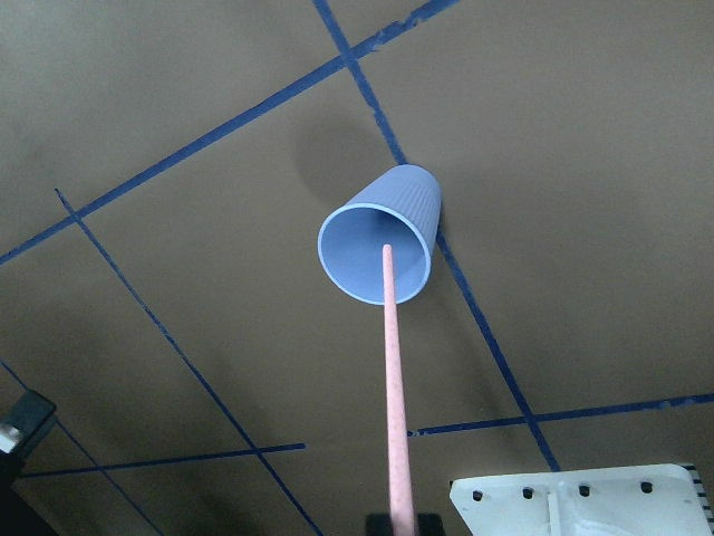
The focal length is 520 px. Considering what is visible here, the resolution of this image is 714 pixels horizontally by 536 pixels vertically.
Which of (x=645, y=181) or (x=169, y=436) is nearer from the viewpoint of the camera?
(x=645, y=181)

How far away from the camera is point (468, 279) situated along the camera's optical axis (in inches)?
18.53

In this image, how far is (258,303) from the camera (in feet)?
1.90

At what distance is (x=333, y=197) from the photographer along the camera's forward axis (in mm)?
473

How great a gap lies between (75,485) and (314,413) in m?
0.67

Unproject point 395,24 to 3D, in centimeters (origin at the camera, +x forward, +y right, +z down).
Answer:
(37.8, 2.7, -17.8)

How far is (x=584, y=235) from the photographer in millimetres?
413

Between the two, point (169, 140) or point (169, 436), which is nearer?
point (169, 140)

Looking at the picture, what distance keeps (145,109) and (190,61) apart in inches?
3.01

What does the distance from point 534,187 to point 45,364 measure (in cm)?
77.9

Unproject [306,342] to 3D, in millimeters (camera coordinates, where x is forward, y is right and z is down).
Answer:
(586, -59, 86)

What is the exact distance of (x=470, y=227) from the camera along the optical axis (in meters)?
0.44

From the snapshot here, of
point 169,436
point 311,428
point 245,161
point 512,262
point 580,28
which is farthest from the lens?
point 169,436

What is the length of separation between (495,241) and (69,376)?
701mm

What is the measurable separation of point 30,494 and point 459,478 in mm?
1013

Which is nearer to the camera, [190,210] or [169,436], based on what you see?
[190,210]

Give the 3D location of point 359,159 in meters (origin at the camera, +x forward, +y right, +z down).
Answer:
(0.444, 0.001, -0.092)

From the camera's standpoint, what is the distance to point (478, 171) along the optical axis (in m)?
0.41

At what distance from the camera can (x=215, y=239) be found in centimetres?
55.0

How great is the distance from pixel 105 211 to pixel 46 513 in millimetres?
939

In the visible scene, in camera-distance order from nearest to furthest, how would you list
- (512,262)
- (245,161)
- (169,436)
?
(512,262)
(245,161)
(169,436)

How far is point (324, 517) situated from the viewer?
767 millimetres

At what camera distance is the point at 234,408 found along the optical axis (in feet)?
2.29
